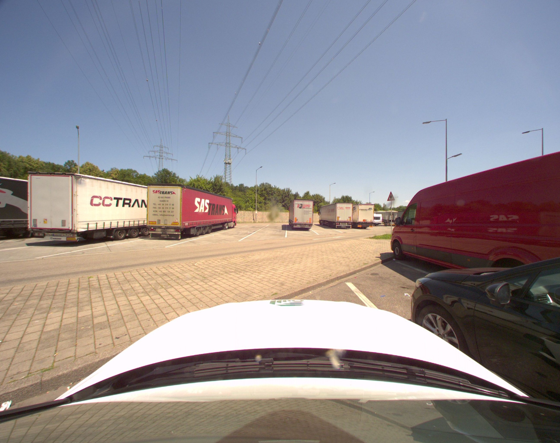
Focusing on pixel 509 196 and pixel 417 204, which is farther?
pixel 417 204

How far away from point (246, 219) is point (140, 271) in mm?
41990

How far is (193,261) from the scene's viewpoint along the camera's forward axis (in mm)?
6920

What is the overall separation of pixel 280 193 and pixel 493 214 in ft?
184

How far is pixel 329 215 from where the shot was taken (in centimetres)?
3654

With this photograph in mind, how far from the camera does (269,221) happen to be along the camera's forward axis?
168 ft

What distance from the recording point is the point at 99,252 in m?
10.3

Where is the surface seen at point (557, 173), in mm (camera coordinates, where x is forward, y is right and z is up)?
(3082, 4022, 678)

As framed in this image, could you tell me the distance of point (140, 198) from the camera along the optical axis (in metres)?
16.4

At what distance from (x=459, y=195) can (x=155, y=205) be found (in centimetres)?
1672

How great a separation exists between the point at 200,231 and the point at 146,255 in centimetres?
929

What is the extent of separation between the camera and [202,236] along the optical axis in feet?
60.6

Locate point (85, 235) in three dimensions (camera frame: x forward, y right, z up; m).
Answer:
(14.28, -13.53, -1.05)

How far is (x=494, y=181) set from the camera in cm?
407

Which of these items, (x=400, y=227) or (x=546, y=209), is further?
(x=400, y=227)

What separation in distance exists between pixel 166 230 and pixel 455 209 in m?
16.5

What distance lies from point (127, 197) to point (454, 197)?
18436mm

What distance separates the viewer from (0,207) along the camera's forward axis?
42.9 feet

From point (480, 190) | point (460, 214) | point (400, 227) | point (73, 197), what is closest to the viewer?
point (480, 190)

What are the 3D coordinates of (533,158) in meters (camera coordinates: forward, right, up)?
(3.44, 4.09, 1.00)

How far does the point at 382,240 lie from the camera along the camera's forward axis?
13808mm

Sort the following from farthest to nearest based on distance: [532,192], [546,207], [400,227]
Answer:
1. [400,227]
2. [532,192]
3. [546,207]

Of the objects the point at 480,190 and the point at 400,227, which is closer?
the point at 480,190
